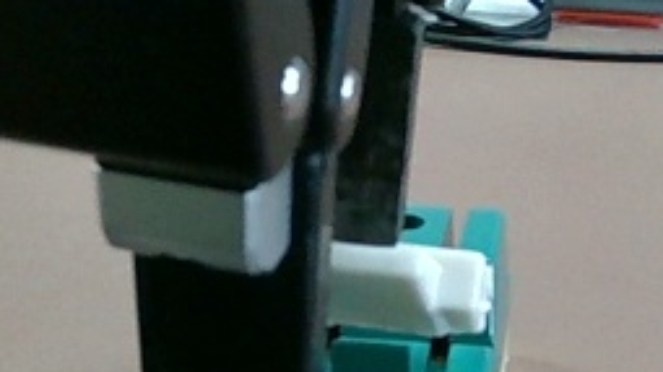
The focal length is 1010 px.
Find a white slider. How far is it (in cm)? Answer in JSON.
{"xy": [432, 290], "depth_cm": 16.3}
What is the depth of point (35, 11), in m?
0.087
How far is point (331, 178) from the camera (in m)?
0.120
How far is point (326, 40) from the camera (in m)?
0.110
